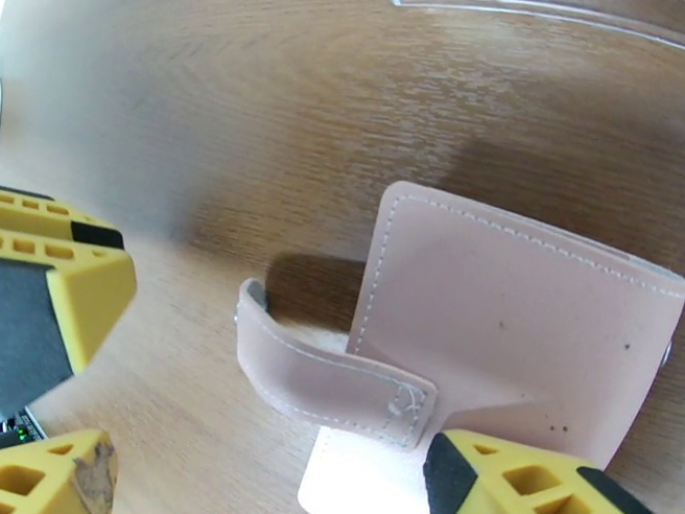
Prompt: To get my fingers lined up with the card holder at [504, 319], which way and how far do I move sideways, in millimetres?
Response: Just about 44 mm to the right.

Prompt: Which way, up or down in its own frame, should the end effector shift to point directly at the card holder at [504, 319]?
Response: The gripper should go up.

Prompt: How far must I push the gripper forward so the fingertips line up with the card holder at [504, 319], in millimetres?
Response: 8 mm more.

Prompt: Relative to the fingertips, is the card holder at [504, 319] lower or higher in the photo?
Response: In the photo, the card holder at [504, 319] appears higher than the fingertips.

